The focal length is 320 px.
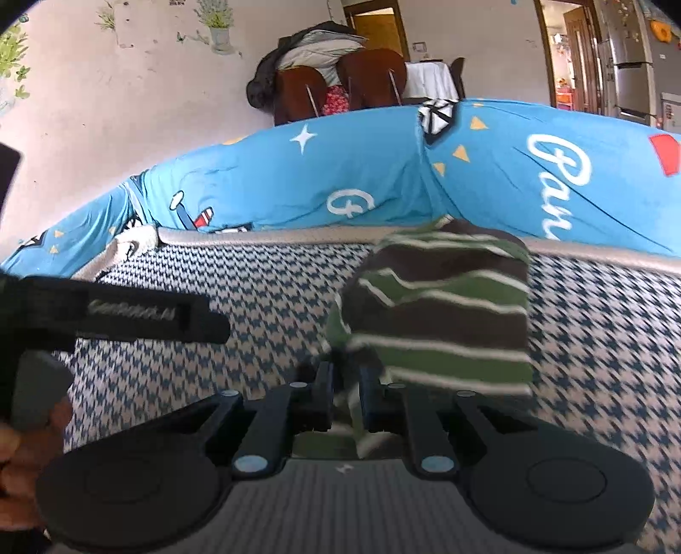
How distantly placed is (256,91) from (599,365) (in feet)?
5.95

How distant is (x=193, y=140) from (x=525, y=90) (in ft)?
11.62

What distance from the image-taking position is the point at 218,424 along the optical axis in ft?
0.23

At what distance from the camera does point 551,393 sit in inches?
7.26

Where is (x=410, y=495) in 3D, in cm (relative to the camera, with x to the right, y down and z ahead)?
(1.2, 3.5, 4.8)

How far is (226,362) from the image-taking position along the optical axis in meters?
0.29

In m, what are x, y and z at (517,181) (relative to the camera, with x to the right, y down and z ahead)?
(0.214, -0.141, 0.329)

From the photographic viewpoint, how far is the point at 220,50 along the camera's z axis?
122.5 cm

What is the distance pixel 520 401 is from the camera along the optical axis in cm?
18.0

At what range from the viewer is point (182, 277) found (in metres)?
0.46

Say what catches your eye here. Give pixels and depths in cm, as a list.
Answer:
- houndstooth cover [605,350]: 19.3 cm
- striped shirt [439,307]: 25.2 cm

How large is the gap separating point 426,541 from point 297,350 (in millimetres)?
250

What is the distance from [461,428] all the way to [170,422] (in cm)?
7.5

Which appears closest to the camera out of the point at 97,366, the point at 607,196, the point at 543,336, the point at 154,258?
the point at 543,336

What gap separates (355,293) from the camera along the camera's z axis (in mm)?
269

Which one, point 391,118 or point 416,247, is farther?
point 391,118

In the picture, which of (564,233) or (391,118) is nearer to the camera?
(564,233)

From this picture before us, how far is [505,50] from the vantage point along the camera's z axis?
2.48 m
